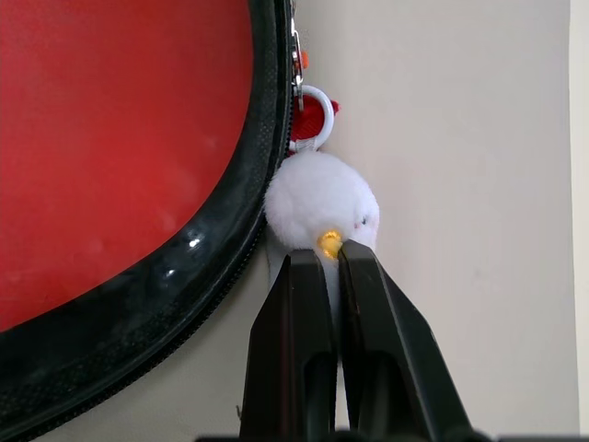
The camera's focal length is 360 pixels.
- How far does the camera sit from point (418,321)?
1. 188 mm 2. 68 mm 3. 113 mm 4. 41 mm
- 2.
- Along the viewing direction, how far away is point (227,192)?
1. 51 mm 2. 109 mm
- 2.
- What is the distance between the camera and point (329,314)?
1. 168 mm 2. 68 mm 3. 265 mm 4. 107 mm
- 2.
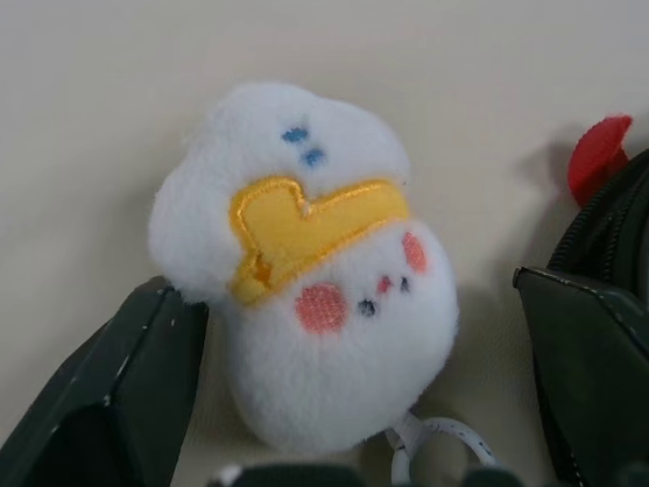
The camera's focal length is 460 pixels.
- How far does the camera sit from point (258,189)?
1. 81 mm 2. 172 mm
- 1.
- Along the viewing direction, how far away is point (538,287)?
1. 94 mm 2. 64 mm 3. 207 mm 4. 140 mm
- 1.
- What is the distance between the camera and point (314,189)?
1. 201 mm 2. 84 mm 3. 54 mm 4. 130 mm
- 2.
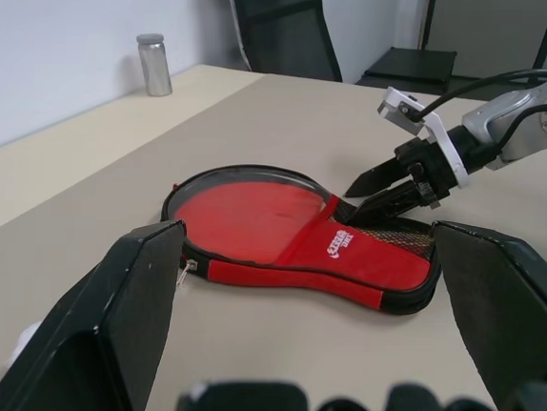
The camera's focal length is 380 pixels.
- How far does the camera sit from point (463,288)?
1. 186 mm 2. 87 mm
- 2.
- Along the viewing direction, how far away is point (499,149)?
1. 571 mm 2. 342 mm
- 2.
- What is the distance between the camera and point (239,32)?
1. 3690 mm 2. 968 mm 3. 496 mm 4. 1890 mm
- 2.
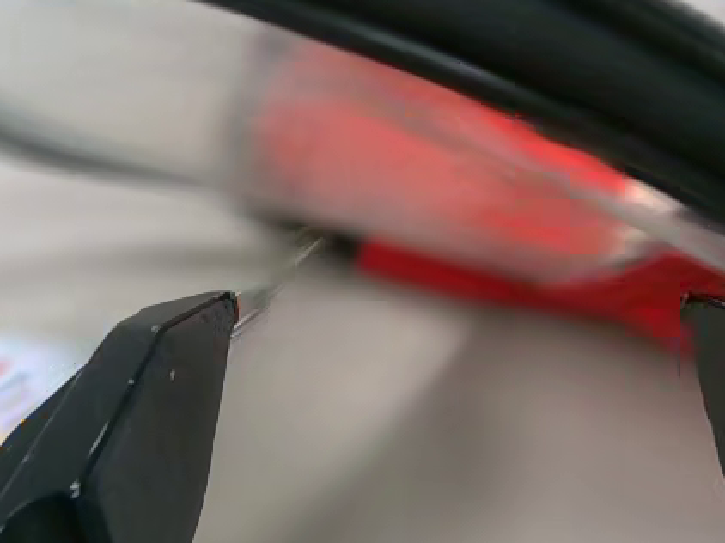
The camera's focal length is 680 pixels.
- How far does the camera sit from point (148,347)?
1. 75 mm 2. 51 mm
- 1.
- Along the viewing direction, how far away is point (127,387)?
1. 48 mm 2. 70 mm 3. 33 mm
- 2.
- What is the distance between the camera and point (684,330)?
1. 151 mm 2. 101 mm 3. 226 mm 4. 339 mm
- 2.
